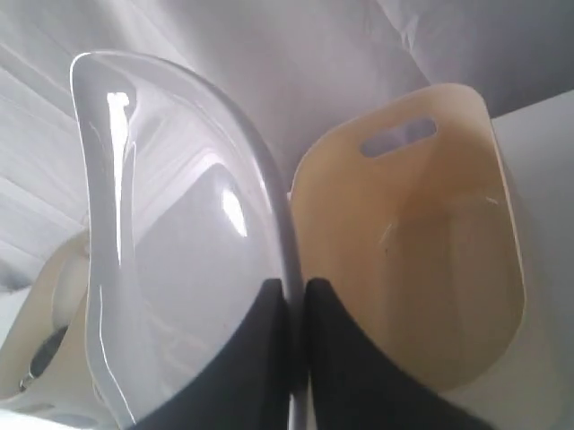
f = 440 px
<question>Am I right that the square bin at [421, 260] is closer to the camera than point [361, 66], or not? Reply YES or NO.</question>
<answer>YES</answer>
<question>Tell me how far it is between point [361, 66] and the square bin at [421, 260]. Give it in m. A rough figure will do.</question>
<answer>I get 0.25 metres.</answer>
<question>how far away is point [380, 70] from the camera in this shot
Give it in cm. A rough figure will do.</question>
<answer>Approximately 56 centimetres.</answer>
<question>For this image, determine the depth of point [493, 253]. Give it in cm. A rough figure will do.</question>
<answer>42 centimetres, roughly.</answer>
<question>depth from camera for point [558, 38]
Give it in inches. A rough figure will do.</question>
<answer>20 inches.</answer>
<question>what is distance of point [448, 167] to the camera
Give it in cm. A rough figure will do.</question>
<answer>45 centimetres.</answer>
